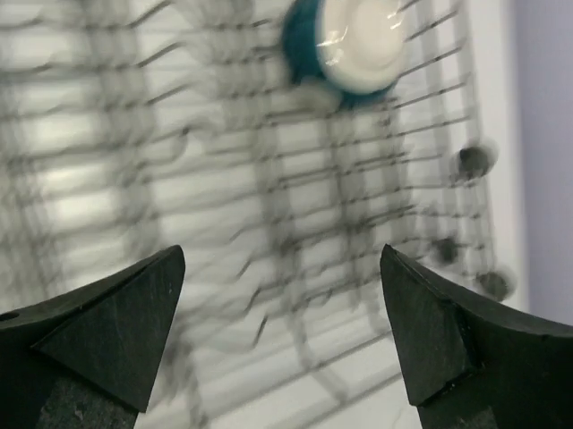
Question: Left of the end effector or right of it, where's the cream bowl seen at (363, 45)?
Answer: For the cream bowl seen at (363, 45), it's right.

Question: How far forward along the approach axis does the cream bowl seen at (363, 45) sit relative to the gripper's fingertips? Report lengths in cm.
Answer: Around 18.8 cm forward.

